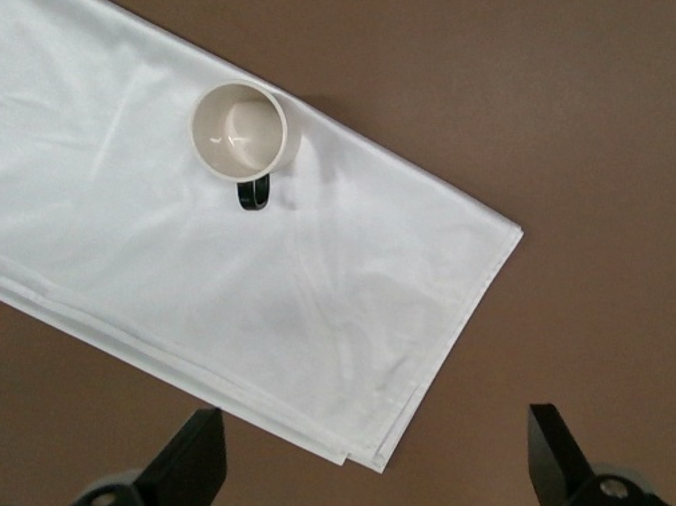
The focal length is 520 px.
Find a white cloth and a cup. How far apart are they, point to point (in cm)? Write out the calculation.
White cloth: pixel (311, 313), depth ≈ 58.8 cm
Cup: pixel (243, 135), depth ≈ 56.2 cm
Gap across the image ≈ 21.0 cm
Depth gap = 58.8 - 56.2 = 2.6 cm
Distance = √(gap across the image² + depth gap²) = √(21.0² + 2.6²) = 21.2 cm
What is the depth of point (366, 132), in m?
0.56
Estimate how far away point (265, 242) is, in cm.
57.8
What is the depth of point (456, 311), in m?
0.59
